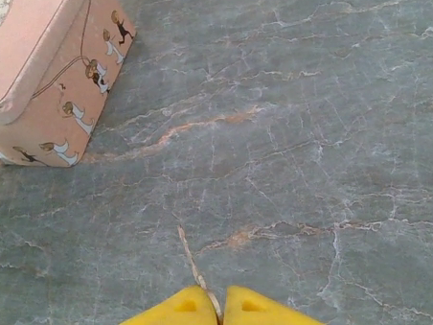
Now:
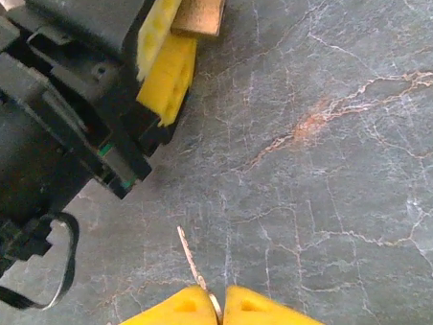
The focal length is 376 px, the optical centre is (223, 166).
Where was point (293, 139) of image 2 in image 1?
[227, 245]
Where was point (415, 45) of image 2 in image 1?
[305, 208]
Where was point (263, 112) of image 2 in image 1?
[209, 220]
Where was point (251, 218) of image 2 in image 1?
hidden
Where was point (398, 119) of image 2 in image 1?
[290, 249]
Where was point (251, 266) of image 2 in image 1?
out of view
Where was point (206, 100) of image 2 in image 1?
[166, 197]
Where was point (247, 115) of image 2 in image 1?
[197, 219]
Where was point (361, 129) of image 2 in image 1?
[269, 250]
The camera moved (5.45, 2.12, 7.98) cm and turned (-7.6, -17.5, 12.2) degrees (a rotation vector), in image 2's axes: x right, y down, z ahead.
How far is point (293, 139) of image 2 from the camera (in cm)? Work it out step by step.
Same point in image 1: (227, 245)
Lens distortion: small
With the camera's turn undone = (227, 245) rotated by (7.6, 17.5, -12.2) degrees = (356, 182)
Disparity in x = 356 - 293 = 63 px
Pixels from centre = 356 - 223 = 133 px
Depth = (focal length * move right - pixels from centre * move ahead) / disparity = (376 * 5.45 - 133 * 7.98) / 63 = (2049.2 - 1061.34) / 63 = 987.86 / 63 = 15.7 cm
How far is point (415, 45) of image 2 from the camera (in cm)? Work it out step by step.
Same point in image 1: (305, 208)
Lens distortion: small
With the camera's turn undone = (305, 208) rotated by (7.6, 17.5, -12.2) degrees = (440, 126)
Disparity in y = 126 - 45 = 81 px
Pixels from centre = 126 - 166 = -40 px
Depth = (focal length * move down - pixels from centre * move ahead) / disparity = (376 * 2.12 - (-40) * 7.98) / 81 = (797.12 - (-319.2)) / 81 = 1116.32 / 81 = 13.8 cm
